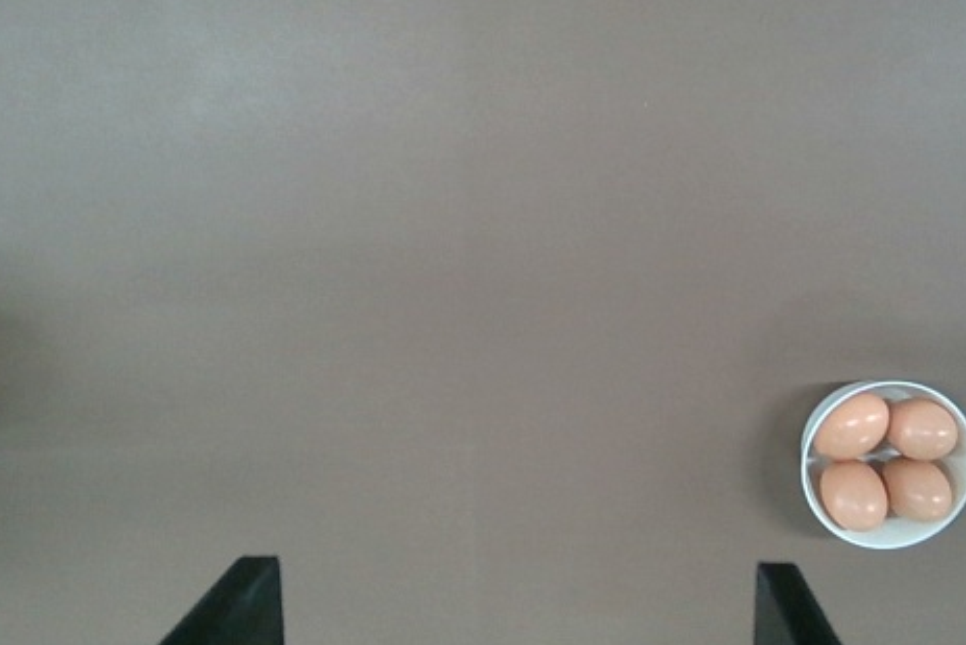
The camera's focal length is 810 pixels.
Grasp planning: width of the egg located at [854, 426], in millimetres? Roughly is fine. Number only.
36

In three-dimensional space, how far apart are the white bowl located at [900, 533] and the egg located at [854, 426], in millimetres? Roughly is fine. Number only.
85

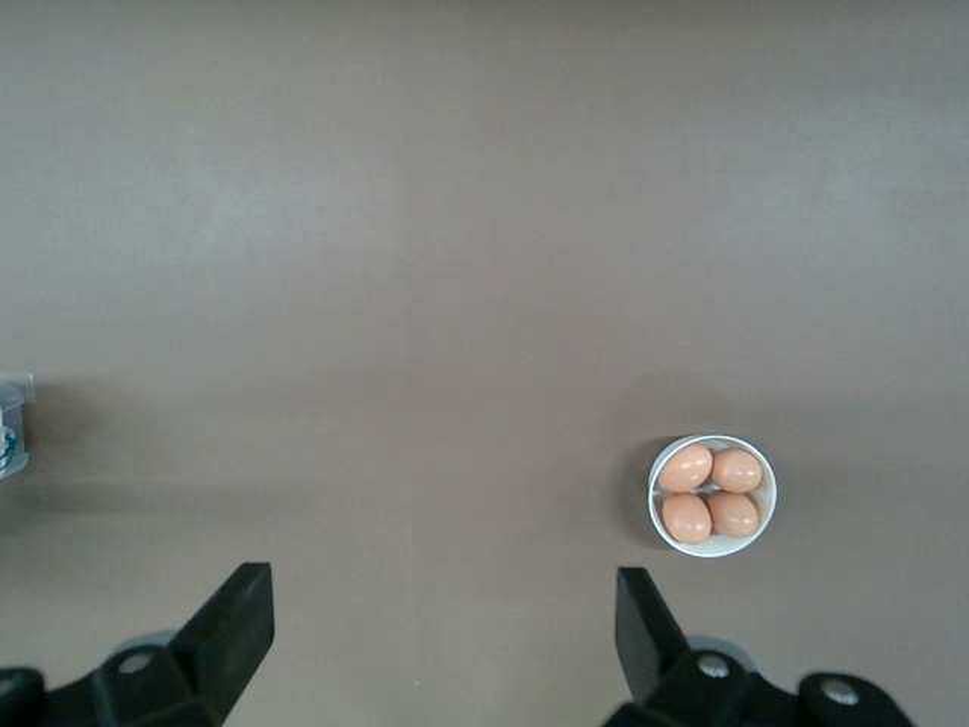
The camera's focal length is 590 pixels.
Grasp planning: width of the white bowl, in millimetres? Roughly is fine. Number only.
117

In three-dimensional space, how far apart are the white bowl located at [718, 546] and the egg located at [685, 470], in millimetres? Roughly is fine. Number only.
83

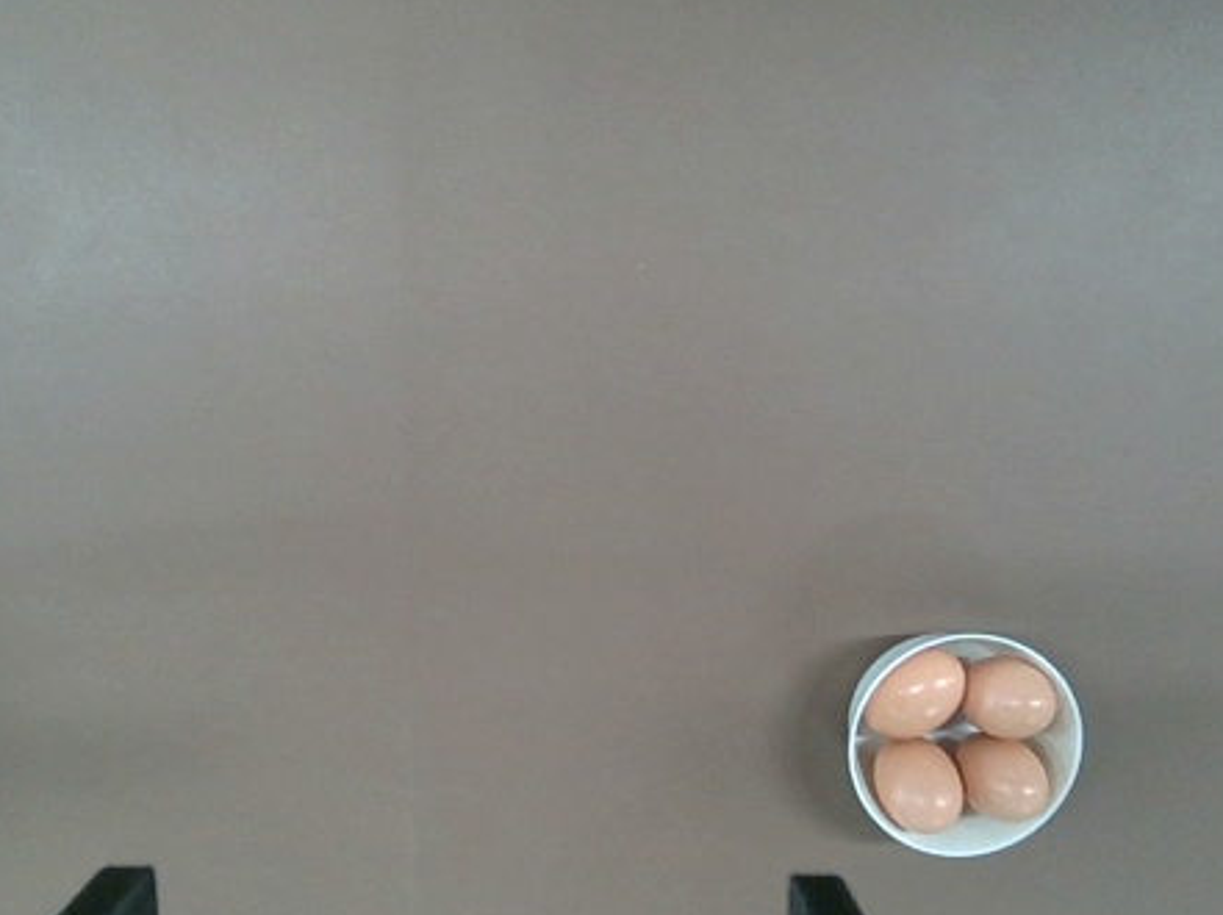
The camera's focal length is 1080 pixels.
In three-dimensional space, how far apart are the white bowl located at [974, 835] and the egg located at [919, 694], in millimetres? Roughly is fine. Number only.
84

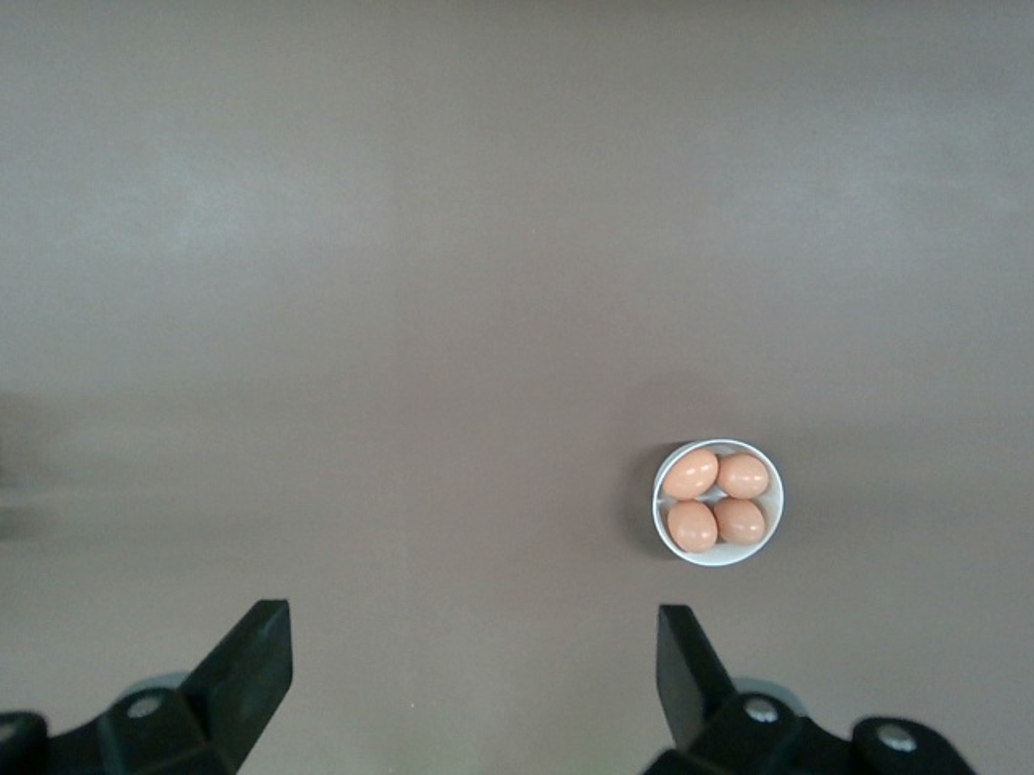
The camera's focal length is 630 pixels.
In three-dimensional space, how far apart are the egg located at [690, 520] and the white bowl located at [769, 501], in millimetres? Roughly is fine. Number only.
78

